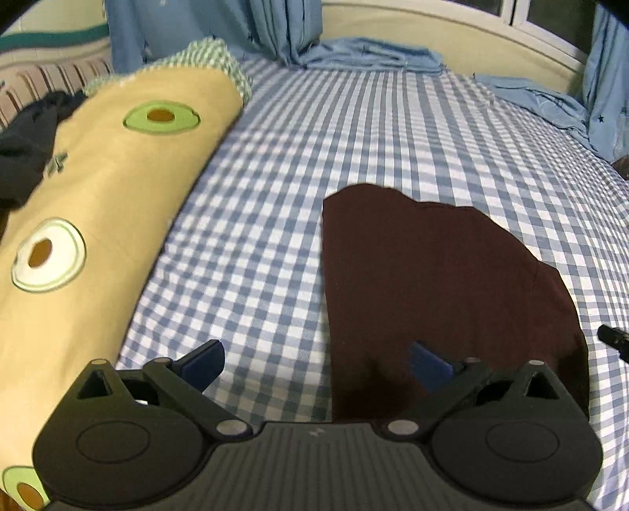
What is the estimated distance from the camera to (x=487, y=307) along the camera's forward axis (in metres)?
0.282

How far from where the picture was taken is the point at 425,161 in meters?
0.519

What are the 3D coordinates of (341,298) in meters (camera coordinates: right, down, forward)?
(0.022, 0.029, 0.306)

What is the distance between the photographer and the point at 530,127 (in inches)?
26.40

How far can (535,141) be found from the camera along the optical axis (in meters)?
0.618

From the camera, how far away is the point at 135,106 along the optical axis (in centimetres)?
38.6

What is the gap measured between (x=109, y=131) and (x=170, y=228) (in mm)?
207

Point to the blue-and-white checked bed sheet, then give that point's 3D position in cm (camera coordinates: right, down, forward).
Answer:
(274,165), at (-8.3, -19.3, 51.0)

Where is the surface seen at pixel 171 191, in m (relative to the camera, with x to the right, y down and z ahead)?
(-0.233, -0.124, 0.405)

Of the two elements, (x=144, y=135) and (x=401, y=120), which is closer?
(x=144, y=135)

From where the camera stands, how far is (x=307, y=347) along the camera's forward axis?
1.067 feet

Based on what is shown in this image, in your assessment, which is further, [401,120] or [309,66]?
[309,66]

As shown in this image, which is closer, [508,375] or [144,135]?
[508,375]

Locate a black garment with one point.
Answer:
(28, 145)

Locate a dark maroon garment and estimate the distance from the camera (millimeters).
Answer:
(432, 283), 310 millimeters

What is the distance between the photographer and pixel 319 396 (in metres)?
0.293

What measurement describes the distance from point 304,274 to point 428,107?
0.619 meters

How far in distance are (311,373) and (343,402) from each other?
0.180 feet

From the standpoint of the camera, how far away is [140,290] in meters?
0.352

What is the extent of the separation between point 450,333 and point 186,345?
30.0 cm
